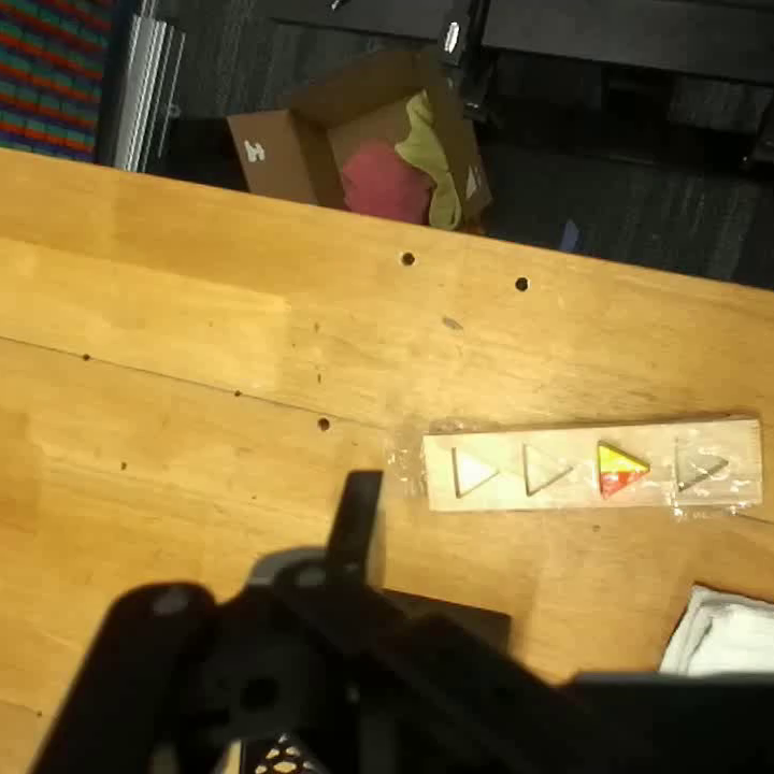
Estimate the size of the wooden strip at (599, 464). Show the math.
Physical span ~ 21.7 cm
Edges: (425, 468), (761, 461)
Span in the image = sqrt((761 - 425)**2 + (468 - 461)**2) = 336 px
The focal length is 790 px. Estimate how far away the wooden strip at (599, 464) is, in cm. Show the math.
Depth = focal length * physical span / span in the image = 790 * 21.7 / 336 = 51.0 cm
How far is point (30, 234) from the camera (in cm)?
59.8
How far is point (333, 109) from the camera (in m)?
1.123
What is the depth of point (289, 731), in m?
0.115
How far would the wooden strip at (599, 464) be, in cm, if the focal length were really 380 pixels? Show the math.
Depth = focal length * physical span / span in the image = 380 * 21.7 / 336 = 24.5 cm
